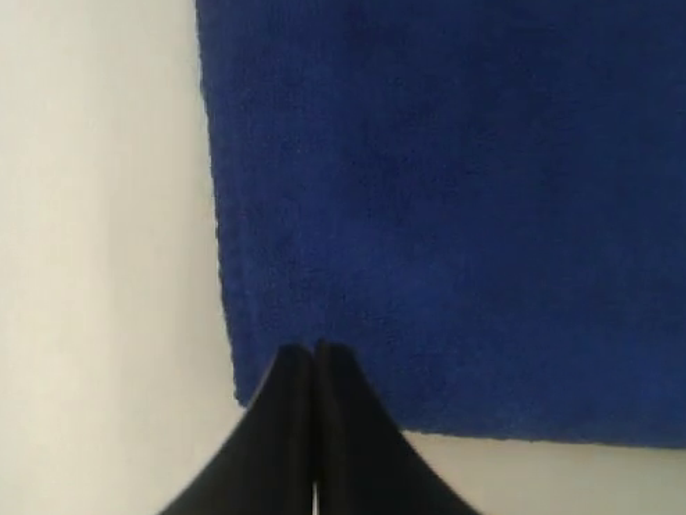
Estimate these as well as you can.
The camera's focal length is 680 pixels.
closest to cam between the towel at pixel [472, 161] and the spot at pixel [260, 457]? spot at pixel [260, 457]
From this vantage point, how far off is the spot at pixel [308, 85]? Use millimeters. 159
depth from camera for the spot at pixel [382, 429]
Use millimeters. 89
